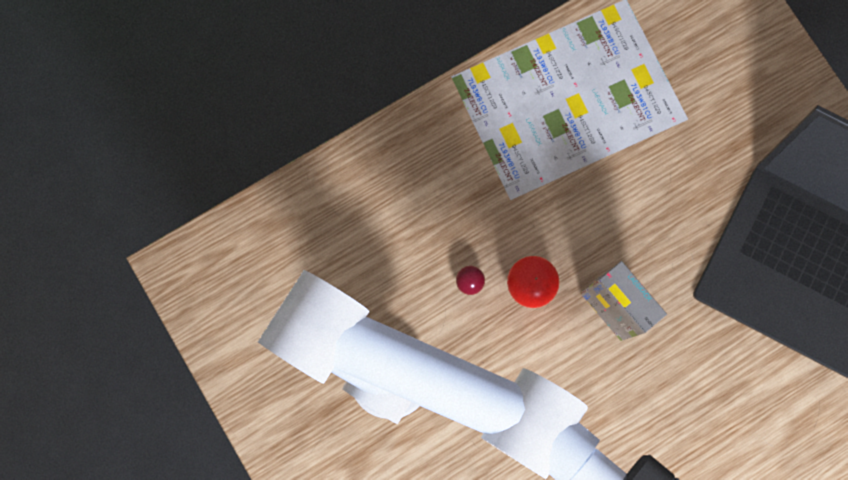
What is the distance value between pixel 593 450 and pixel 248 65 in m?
1.49

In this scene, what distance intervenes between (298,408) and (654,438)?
1.688ft

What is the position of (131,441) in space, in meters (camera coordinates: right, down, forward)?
(-0.634, 0.437, 2.279)

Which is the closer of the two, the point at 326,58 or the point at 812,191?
the point at 812,191

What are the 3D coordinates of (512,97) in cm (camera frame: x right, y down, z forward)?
(13.4, -21.6, 159.1)

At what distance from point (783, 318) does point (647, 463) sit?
0.46m

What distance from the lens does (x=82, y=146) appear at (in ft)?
7.81

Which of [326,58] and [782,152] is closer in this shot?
[782,152]

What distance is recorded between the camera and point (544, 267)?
1487mm

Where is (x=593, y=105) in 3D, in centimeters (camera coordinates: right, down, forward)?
(25.6, -20.3, 159.0)

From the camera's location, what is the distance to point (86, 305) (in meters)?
2.33

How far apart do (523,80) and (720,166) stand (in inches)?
12.68

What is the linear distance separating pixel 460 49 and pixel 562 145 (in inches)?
35.42

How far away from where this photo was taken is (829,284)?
1537 millimetres

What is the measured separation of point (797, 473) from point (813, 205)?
391mm

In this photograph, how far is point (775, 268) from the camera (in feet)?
5.05

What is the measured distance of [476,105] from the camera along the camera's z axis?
158.9cm

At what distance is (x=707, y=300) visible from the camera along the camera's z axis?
5.027 feet

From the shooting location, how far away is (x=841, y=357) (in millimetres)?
1520

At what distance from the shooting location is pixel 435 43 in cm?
242.2
